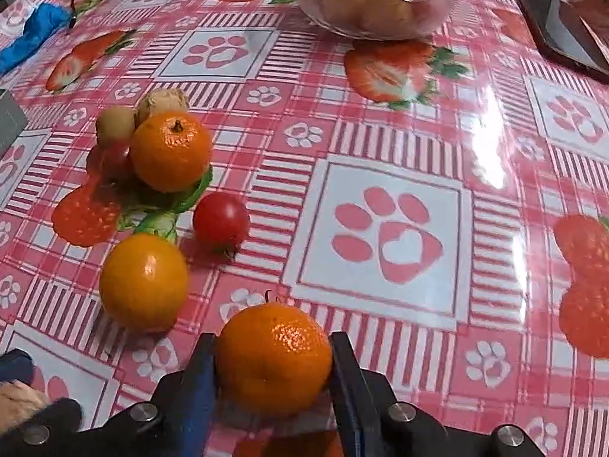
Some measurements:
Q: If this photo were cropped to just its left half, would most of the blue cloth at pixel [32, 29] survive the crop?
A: yes
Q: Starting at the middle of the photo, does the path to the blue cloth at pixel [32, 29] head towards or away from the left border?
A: towards
